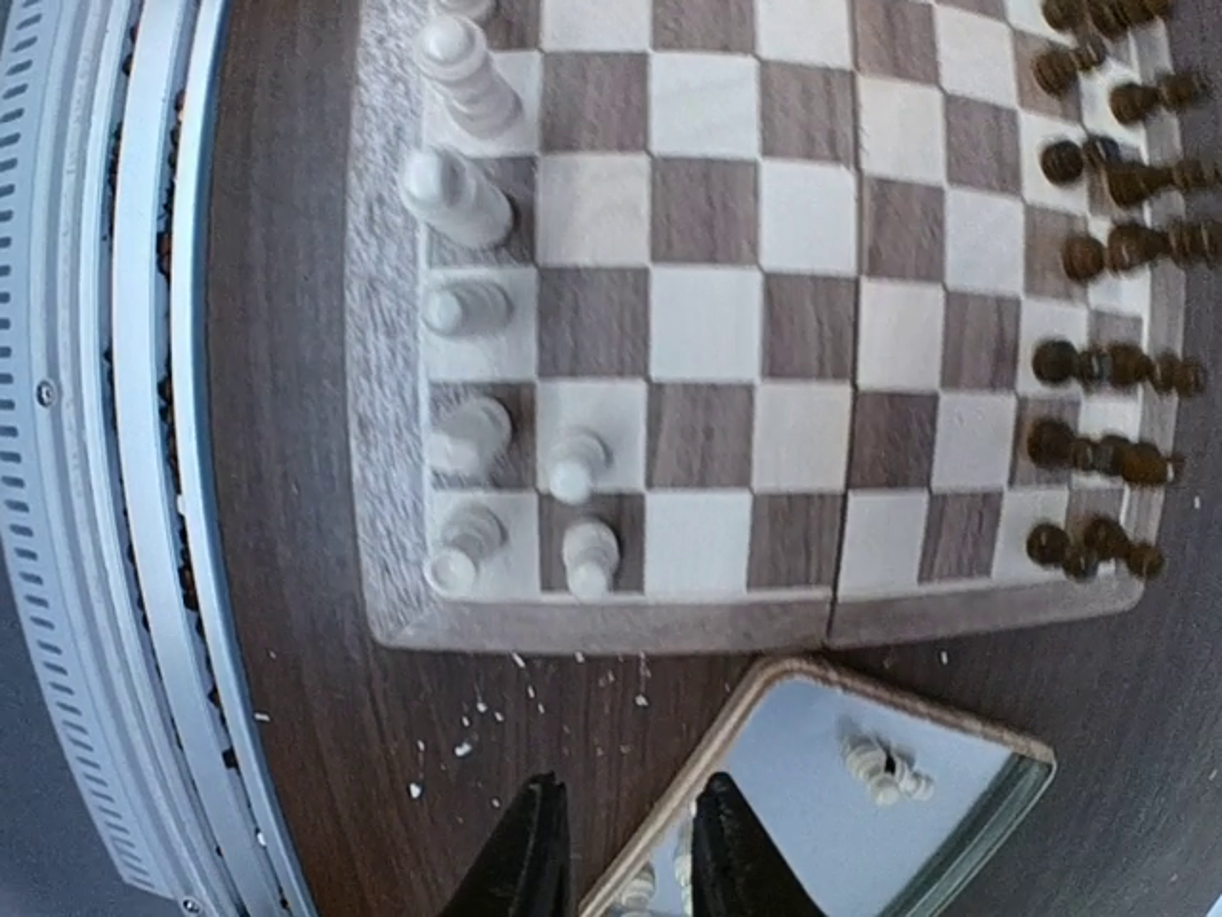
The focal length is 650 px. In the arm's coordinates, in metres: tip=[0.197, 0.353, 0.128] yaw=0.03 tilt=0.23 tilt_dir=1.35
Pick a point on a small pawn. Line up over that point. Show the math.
Small pawn: at (592, 545)
Going straight down, the gripper lands at: (609, 585)
Error right in the image ≈ -0.005 m
Error up in the image ≈ 0.015 m
Image right, in the arm's axes = (cos(yaw), sin(yaw)) = (cos(0.03), sin(0.03)) = (1.000, 0.030)
Image up, in the arm's axes = (-sin(yaw), cos(yaw)) = (-0.030, 1.000)
Move = error right × image right + error up × image up = -0.005 × (1.000, 0.030) + 0.015 × (-0.030, 1.000) = (-0.005, 0.015) m
Target = tip + move = (0.197, 0.353) + (-0.005, 0.015) = (0.192, 0.368) m
Distance to move = √((-0.005)² + 0.015²) = 0.016 m
Lined up to begin with (within 0.02 m)? 0.016 < 0.02, so yes
